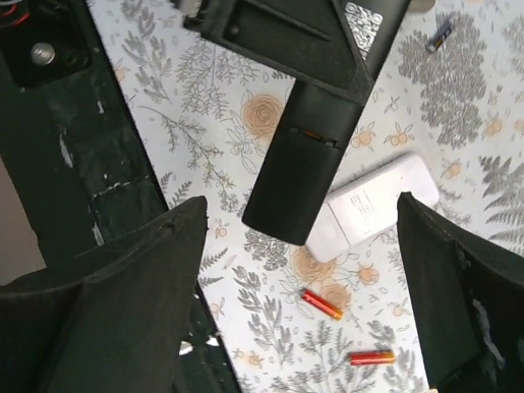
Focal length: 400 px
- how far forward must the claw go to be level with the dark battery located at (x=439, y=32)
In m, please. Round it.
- 0.26 m
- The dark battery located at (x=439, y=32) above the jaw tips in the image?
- yes
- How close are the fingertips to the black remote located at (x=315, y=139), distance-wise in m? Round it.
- 0.07 m
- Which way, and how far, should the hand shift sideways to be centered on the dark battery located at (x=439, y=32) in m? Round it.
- 0.13 m to the right
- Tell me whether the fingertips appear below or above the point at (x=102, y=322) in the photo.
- above
